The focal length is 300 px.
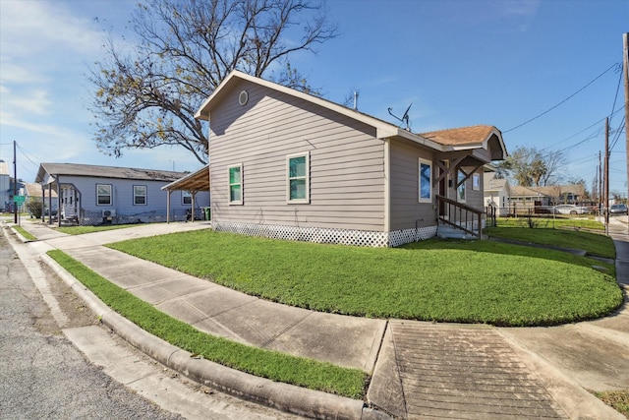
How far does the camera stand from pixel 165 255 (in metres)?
8.33

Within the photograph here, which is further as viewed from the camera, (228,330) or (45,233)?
(45,233)

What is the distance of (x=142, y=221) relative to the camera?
22.3 m

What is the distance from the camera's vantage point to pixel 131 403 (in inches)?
101

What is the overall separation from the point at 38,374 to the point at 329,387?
291cm

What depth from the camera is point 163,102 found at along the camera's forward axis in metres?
20.5

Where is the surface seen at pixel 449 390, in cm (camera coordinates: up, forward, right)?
(-156, 260, 117)

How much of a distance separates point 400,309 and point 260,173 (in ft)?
25.8

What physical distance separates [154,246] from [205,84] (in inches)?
638

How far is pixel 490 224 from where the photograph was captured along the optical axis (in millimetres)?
18281

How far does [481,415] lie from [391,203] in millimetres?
6022

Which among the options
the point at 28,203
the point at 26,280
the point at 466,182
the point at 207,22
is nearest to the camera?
the point at 26,280

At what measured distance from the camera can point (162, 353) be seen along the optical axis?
3.29 meters

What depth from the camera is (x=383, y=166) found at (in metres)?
7.93

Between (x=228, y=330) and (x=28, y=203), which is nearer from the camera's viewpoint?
(x=228, y=330)

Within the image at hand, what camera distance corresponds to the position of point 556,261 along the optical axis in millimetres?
6848

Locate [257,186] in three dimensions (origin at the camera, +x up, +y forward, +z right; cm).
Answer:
(87, 1105, -207)

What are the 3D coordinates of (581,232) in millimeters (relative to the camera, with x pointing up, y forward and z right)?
(-1173, 15625, 13842)

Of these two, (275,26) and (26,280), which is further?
(275,26)

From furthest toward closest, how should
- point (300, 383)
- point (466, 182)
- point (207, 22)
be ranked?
1. point (207, 22)
2. point (466, 182)
3. point (300, 383)

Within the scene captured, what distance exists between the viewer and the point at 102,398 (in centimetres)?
262

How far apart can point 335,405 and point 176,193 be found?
24.3 meters

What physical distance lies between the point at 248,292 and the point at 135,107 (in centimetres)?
1961
